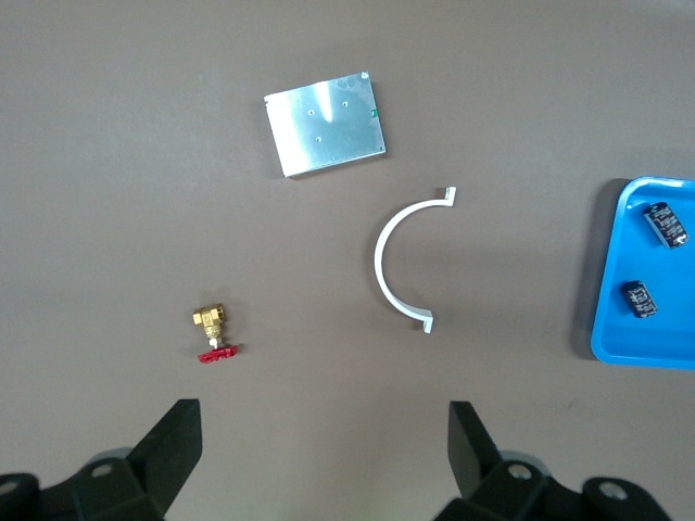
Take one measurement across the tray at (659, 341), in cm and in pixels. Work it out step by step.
True span ≈ 26.4 cm
Opposite edges: (642, 177), (642, 365)
Span in pixels = 365 − 177 = 188 px
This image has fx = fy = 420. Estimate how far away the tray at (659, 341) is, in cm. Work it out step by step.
Distance from the camera = focal length × true span ÷ span in pixels = 420 × 26.4 ÷ 188 = 59.0 cm
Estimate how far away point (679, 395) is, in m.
0.641
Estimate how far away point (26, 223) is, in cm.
55.2
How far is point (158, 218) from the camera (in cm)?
56.0
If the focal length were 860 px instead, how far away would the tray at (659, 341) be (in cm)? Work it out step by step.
Distance from the camera = focal length × true span ÷ span in pixels = 860 × 26.4 ÷ 188 = 120.8 cm
